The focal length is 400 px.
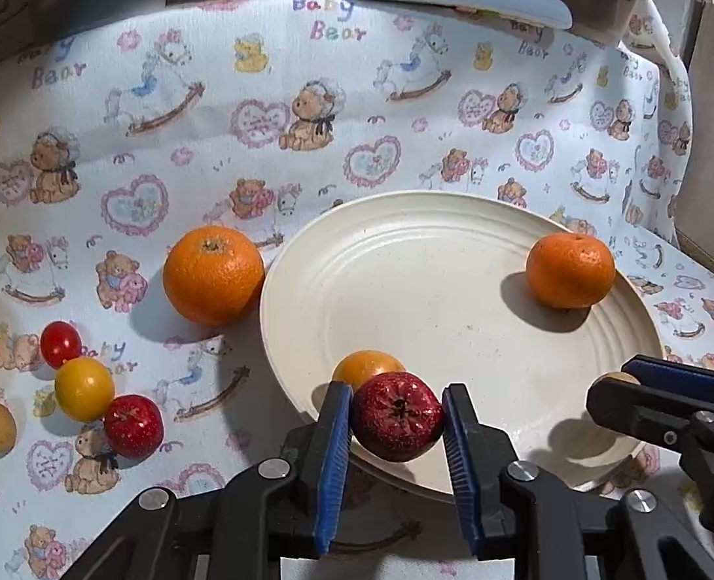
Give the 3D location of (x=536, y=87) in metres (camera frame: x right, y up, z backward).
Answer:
(0.118, 0.137, -0.225)

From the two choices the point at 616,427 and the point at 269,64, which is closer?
the point at 616,427

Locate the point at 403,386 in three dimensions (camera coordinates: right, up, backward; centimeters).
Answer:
(1.3, -2.7, -11.1)

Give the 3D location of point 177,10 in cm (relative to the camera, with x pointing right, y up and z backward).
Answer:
(-8.2, 12.1, -13.2)

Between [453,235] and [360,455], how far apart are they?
0.16 metres

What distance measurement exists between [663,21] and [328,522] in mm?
470

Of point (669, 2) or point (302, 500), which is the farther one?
point (669, 2)

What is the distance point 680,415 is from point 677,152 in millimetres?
332

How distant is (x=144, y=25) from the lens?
12.7 centimetres

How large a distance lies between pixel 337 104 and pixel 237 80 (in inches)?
2.07

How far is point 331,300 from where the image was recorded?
19.3 centimetres

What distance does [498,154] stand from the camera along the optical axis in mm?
255

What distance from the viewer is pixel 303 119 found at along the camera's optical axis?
0.18 meters

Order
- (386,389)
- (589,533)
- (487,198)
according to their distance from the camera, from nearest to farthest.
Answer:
(589,533) → (386,389) → (487,198)

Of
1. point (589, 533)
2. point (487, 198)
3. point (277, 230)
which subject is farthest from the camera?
point (487, 198)

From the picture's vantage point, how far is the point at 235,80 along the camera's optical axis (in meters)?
0.16

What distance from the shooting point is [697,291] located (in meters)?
0.25

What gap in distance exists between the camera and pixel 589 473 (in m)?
0.11

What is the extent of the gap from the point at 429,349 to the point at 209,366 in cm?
10.1

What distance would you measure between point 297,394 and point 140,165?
0.423 ft

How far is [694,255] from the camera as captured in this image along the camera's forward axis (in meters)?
0.30

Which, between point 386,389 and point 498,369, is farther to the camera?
point 498,369

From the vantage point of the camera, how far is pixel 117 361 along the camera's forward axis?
171 millimetres
